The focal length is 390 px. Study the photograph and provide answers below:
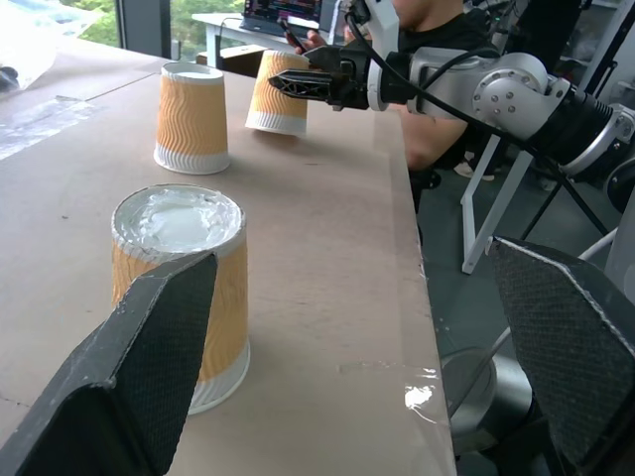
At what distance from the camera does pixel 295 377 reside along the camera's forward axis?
0.209 m

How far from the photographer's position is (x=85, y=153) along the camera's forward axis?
14.48 inches

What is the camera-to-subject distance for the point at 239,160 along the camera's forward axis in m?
0.412

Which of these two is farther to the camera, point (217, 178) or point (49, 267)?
point (217, 178)

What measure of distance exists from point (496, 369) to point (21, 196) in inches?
16.94

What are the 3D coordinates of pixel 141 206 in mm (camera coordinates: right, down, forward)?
(-76, -14, 168)

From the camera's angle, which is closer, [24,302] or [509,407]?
[24,302]

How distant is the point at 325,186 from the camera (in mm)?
397

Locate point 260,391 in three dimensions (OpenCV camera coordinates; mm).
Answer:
(-29, 77, 198)

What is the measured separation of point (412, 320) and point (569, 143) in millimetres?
213

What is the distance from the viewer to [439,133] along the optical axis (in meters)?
0.789

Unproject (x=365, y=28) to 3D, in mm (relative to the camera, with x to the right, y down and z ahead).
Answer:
(46, -204, 372)

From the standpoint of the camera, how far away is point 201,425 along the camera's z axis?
0.177 m

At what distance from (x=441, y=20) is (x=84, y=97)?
0.751m

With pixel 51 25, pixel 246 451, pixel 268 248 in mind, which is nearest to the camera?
pixel 246 451

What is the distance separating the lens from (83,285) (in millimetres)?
234

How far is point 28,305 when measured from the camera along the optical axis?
0.213m

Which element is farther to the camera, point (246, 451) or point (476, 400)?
point (476, 400)

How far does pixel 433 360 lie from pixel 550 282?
0.569ft

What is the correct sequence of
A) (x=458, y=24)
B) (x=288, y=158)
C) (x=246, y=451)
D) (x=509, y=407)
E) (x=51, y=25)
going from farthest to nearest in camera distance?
(x=458, y=24)
(x=51, y=25)
(x=288, y=158)
(x=509, y=407)
(x=246, y=451)

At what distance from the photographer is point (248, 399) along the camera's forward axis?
0.633ft

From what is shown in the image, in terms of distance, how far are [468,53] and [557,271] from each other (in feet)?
1.069

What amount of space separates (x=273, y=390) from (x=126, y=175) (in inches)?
9.88
